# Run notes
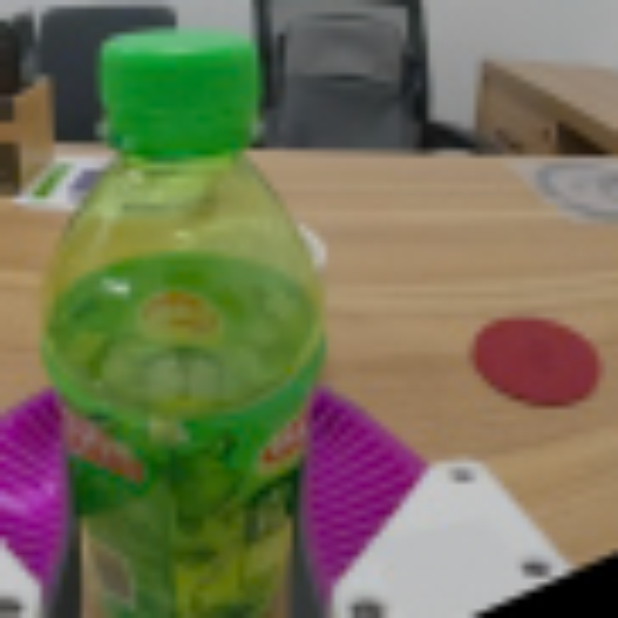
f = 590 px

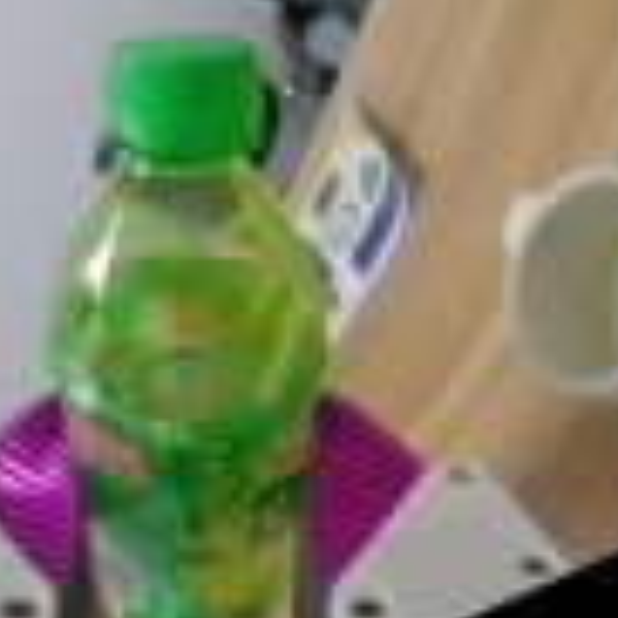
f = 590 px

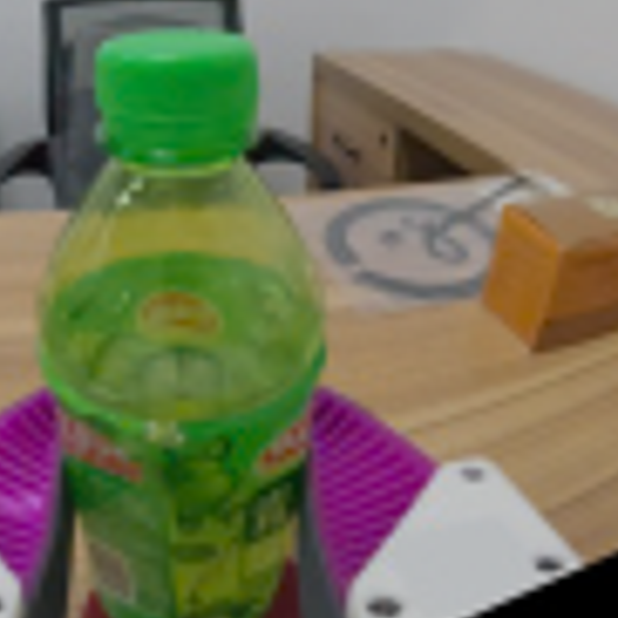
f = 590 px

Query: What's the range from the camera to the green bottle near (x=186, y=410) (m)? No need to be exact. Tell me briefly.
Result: Maybe 0.09 metres.
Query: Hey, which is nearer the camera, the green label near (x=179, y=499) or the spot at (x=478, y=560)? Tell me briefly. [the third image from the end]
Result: The spot at (x=478, y=560) is nearer the lens.
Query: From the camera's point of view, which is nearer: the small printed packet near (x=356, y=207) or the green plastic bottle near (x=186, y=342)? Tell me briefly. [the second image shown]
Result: The green plastic bottle, by the look of it.
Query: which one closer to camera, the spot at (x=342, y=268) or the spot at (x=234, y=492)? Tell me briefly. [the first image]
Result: The spot at (x=234, y=492) is closer to the camera.
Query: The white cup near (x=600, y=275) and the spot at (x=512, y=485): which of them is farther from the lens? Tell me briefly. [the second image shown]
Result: Farther: the spot at (x=512, y=485)
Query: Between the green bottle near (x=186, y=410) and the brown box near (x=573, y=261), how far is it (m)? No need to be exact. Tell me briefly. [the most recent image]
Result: It's about 0.29 metres.
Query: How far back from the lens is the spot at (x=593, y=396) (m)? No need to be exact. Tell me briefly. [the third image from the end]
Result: 0.32 metres from the camera.
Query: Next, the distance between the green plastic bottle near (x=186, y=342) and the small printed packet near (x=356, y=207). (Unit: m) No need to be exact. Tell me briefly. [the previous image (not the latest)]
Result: I'd say 0.38 metres.
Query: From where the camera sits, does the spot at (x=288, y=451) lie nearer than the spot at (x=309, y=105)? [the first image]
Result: yes
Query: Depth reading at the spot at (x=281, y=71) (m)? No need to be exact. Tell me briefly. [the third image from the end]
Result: Looks like 1.17 metres.
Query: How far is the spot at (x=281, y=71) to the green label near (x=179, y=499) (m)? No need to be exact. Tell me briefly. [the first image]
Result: That's roughly 1.19 metres.
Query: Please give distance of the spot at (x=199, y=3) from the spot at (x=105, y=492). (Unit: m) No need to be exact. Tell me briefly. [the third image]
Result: I get 1.19 metres.
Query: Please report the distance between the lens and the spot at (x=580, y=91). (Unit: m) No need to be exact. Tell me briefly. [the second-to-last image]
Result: Its depth is about 0.28 metres.
